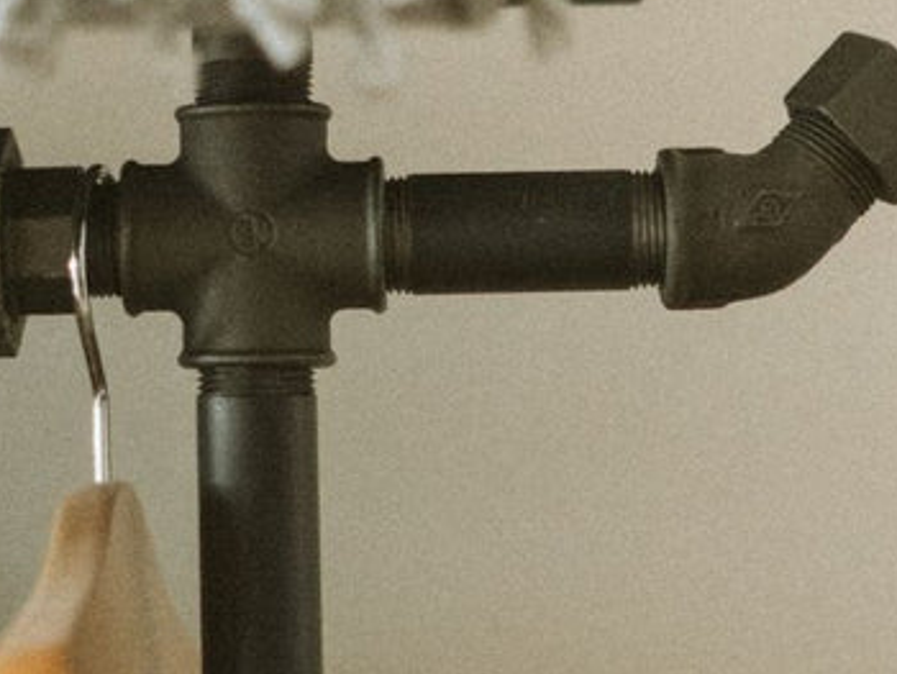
The width of the black metal pipe located at (524,231) is 28 mm.
The straight-line distance between the black metal pipe located at (524,231) and the pipe elbow fitting located at (800,175) is 67 mm.
From the look of it, the pipe elbow fitting is 719 mm from the camera.
